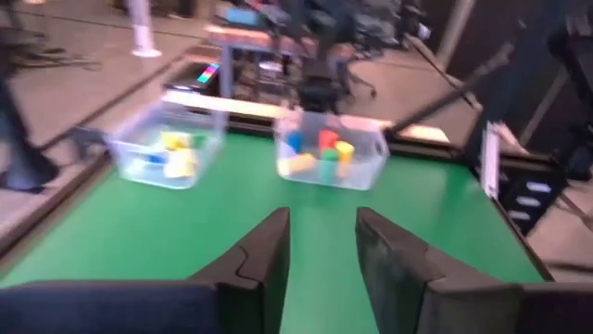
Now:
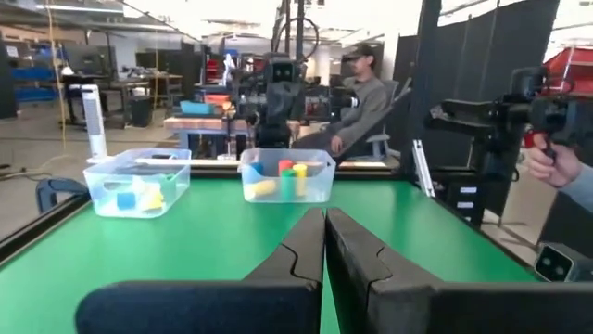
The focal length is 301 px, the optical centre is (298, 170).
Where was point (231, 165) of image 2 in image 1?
[268, 118]
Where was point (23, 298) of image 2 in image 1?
hidden
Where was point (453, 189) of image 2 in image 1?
[520, 184]
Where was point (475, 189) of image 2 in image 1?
[547, 189]
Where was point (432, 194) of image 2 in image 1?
[492, 194]
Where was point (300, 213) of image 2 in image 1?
[337, 204]
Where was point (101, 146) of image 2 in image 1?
[146, 38]
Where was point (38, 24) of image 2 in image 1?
out of view
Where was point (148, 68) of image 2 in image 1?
out of view
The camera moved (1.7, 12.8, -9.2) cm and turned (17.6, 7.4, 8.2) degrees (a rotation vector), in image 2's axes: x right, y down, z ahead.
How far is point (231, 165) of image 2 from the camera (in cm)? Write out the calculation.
Same point in image 1: (268, 118)
Lens distortion: small
With the camera's turn undone = (268, 118) rotated by (-17.6, -7.4, -8.2) degrees = (227, 219)
Shift in y = 219 - 165 = 54 px
Pixels from centre = 219 - 170 = 49 px
Depth = (focal length · move down - pixels from centre · move ahead) / shift = (301 · 12.8 - 49 · (-9.2)) / 54 = (3852.8 - (-450.8)) / 54 = 4303.6 / 54 = 79.7 cm
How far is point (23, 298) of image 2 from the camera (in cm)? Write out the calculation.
Same point in image 1: hidden, so can't triangulate
Estimated depth ≈ 34.6 cm
